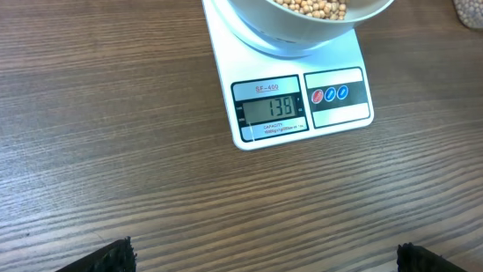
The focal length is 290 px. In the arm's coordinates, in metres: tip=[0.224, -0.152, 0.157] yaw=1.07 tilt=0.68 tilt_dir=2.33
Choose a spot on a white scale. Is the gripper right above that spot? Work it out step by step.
White scale: pixel (296, 91)
Going straight down, the gripper lands at: (226, 228)
Offset right in the picture ≈ 0.061 m
Offset up in the picture ≈ 0.129 m
Picture right, in the arm's axes = (cos(yaw), sin(yaw)) = (cos(1.07), sin(1.07)) = (0.480, 0.877)
Picture up, in the arm's axes = (-sin(yaw), cos(yaw)) = (-0.877, 0.480)
Move = offset right × picture right + offset up × picture up = 0.061 × (0.480, 0.877) + 0.129 × (-0.877, 0.480) = (-0.084, 0.115) m
Target = tip + move = (0.224, -0.152) + (-0.084, 0.115) = (0.140, -0.037) m
Length of the move = √((-0.084)² + 0.115²) = 0.142 m
Lined up (within 0.02 m)? 0.142 ≥ 0.02, so no
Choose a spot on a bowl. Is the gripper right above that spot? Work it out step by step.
Bowl: pixel (291, 27)
Going straight down, the gripper lands at: (226, 228)
Offset right in the picture ≈ 0.034 m
Offset up in the picture ≈ 0.148 m
Picture right, in the arm's axes = (cos(yaw), sin(yaw)) = (cos(1.07), sin(1.07)) = (0.480, 0.877)
Picture up, in the arm's axes = (-sin(yaw), cos(yaw)) = (-0.877, 0.480)
Move = offset right × picture right + offset up × picture up = 0.034 × (0.480, 0.877) + 0.148 × (-0.877, 0.480) = (-0.113, 0.101) m
Target = tip + move = (0.224, -0.152) + (-0.113, 0.101) = (0.111, -0.051) m
Length of the move = √((-0.113)² + 0.101²) = 0.152 m
Lined up (within 0.02 m)? 0.152 ≥ 0.02, so no
